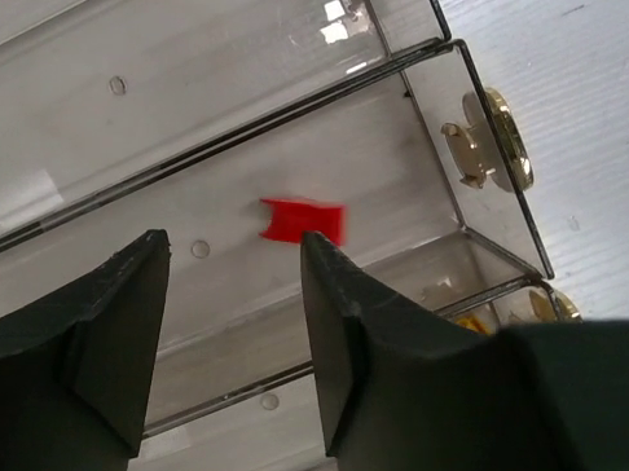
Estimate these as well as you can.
**Is the red lego at (302, 221) sitting left or right of the fingertips?**
Right.

**how far in front of the tool tip is the red lego at (302, 221), along the approach**
0.043 m.

